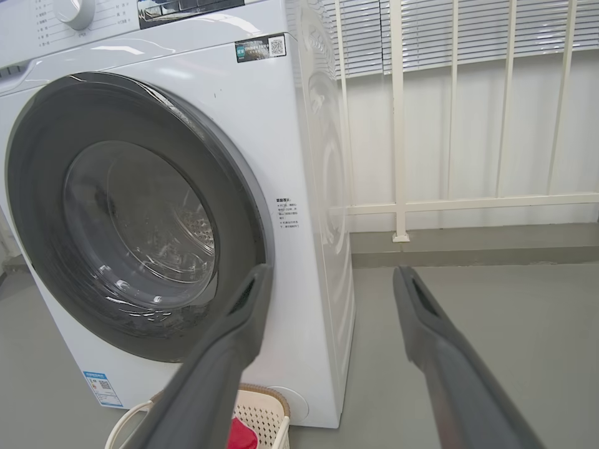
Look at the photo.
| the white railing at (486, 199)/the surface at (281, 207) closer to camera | surface at (281, 207) |
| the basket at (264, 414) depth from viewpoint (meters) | 0.55 |
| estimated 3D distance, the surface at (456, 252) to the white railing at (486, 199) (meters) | 0.24 |
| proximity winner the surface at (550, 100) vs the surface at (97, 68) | surface at (97, 68) |
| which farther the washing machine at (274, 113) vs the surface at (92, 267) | surface at (92, 267) |
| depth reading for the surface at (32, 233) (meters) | 0.54 |
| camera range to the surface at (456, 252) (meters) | 1.09 |
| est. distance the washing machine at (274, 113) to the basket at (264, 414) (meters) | 0.51 |
